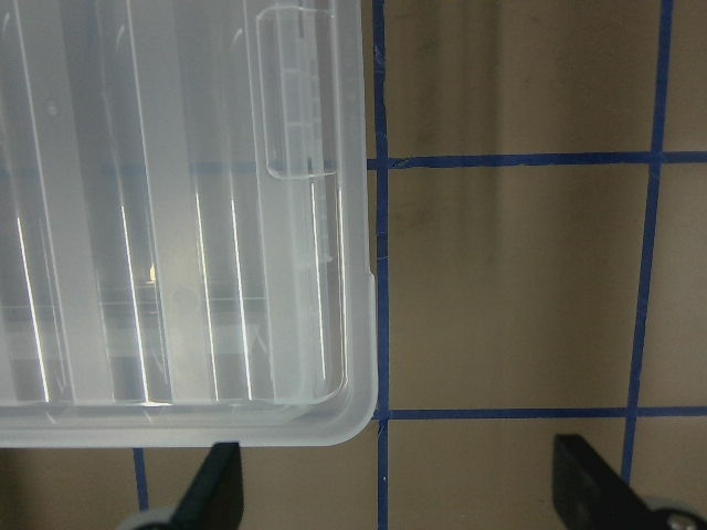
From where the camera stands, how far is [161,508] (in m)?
0.52

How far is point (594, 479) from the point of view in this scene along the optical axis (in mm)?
120

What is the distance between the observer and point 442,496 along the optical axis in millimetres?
509

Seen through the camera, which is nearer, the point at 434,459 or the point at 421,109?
the point at 421,109

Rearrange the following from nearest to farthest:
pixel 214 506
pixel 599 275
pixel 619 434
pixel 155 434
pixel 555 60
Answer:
pixel 214 506, pixel 155 434, pixel 555 60, pixel 599 275, pixel 619 434

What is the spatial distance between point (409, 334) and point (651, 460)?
26.9 cm

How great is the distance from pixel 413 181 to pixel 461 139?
5.4 centimetres

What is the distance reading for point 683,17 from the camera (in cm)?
41.8

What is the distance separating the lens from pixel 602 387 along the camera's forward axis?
0.48 m

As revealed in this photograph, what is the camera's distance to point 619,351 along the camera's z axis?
47.5 cm

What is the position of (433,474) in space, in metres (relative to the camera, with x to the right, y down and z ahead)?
(0.076, 0.206, 0.505)

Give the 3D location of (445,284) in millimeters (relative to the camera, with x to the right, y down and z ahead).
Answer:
(82, 18, 467)

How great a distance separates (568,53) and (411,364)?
0.30 metres

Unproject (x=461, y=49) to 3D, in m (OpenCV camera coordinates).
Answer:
(0.088, -0.180, 0.427)

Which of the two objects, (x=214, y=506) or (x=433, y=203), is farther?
(x=433, y=203)

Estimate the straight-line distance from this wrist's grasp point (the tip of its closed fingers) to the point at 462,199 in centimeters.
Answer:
32.4

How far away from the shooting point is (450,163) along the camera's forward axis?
446 millimetres

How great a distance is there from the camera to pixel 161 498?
0.52 metres

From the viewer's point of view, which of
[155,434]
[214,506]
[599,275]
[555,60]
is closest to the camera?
[214,506]

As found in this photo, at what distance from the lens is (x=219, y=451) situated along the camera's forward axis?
138 mm

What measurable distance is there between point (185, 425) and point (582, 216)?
362mm

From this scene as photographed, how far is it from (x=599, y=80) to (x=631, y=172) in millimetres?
84

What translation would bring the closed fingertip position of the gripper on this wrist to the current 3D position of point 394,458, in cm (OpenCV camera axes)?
(2.6, 13.2, 34.2)

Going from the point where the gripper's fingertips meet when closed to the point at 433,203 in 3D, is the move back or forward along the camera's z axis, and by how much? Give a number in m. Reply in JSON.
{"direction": "forward", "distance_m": 0.293}

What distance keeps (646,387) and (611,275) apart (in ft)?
0.38

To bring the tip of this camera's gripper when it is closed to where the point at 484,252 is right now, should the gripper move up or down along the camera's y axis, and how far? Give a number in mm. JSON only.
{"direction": "up", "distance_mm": 69}

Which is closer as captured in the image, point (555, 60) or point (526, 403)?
point (555, 60)
